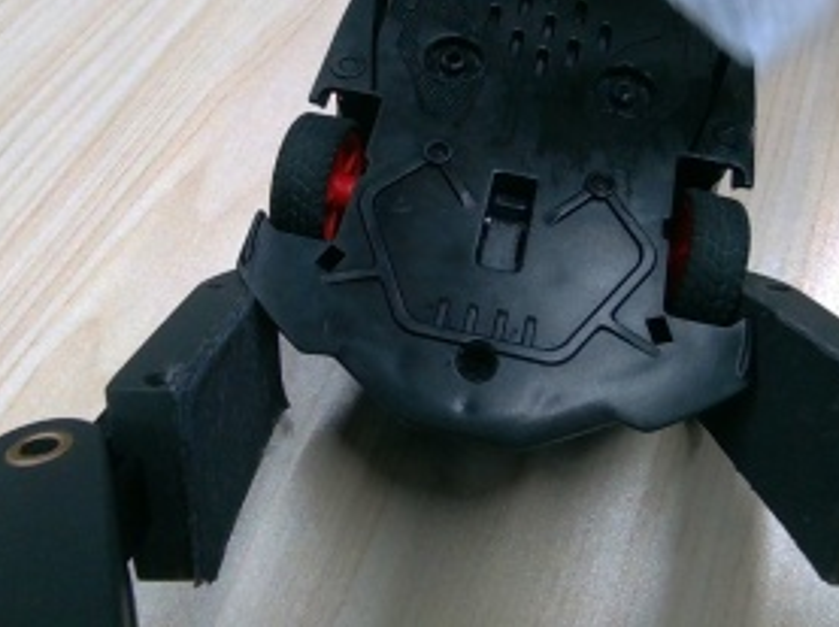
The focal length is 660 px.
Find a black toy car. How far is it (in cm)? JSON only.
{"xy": [495, 252], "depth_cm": 8.2}
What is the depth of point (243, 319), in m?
0.079
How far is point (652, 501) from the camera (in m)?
0.100
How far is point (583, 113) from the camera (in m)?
0.087
